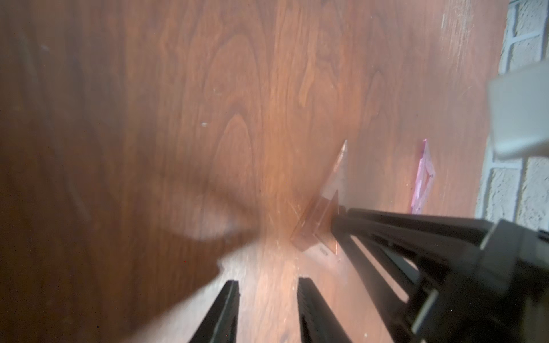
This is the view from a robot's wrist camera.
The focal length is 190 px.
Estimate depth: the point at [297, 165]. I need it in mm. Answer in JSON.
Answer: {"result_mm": 129}
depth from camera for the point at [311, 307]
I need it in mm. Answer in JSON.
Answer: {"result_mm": 72}
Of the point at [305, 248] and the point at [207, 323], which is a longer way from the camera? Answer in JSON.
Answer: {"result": "point at [305, 248]"}
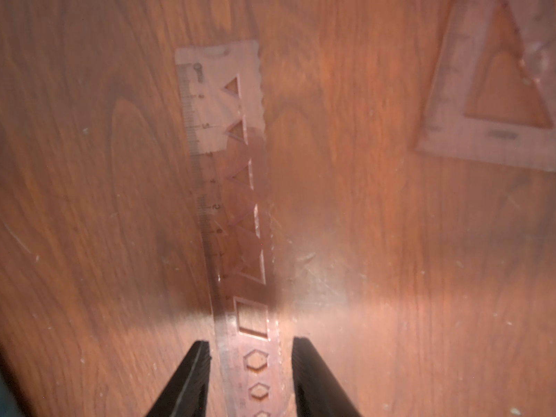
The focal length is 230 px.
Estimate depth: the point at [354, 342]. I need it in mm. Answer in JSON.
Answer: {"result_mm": 124}
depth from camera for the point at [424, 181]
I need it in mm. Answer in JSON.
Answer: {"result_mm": 109}
